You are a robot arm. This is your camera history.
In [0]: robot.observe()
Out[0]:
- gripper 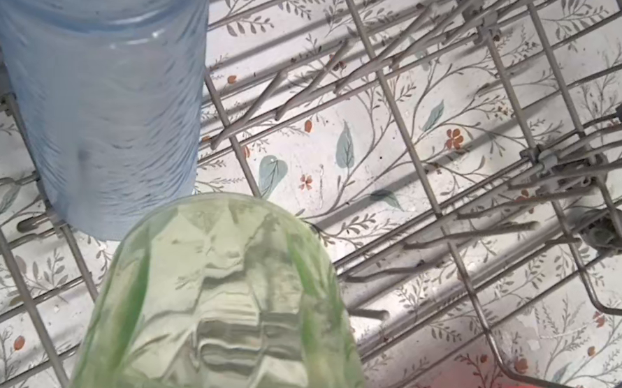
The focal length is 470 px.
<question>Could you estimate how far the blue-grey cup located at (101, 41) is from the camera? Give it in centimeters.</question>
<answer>Its depth is about 11.9 centimeters.</answer>
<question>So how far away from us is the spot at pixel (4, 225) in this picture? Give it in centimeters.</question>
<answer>Looks like 24.9 centimeters.</answer>
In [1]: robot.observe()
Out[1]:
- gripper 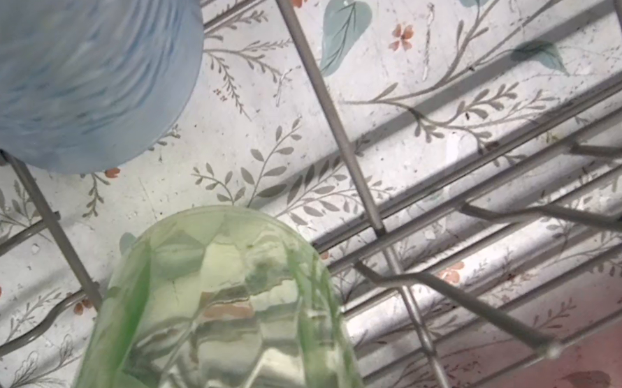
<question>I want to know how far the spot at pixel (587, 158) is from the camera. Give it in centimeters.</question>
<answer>The spot at pixel (587, 158) sits about 24.6 centimeters away.</answer>
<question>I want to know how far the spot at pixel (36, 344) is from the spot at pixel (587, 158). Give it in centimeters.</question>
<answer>Around 26.5 centimeters, point to point.</answer>
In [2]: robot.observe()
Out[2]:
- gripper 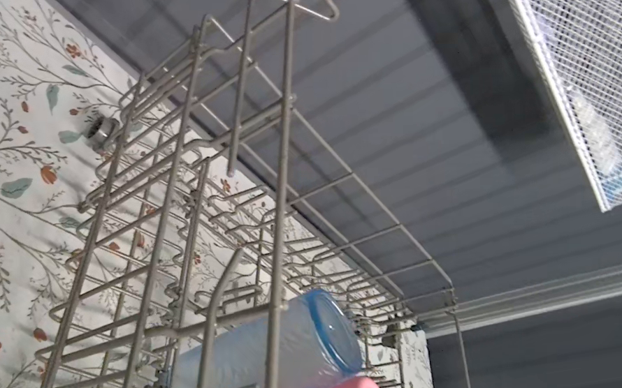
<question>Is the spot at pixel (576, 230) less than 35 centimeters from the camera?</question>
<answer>No</answer>
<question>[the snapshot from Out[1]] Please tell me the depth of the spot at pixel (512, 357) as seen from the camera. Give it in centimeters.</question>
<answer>It's about 25.3 centimeters away.</answer>
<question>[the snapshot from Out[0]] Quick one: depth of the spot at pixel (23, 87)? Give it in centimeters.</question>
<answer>About 13.9 centimeters.</answer>
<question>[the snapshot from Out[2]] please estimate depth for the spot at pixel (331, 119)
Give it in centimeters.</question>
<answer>Depth: 64.8 centimeters.</answer>
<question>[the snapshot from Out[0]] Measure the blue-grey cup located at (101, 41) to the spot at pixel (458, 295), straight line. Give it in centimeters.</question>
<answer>approx 31.7 centimeters</answer>
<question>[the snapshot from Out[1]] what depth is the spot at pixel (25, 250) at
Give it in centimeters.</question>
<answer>Its depth is about 18.7 centimeters.</answer>
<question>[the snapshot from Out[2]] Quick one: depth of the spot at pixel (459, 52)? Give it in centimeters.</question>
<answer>About 58.6 centimeters.</answer>
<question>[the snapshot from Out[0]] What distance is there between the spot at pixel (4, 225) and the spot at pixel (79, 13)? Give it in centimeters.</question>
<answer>The distance is about 19.1 centimeters.</answer>
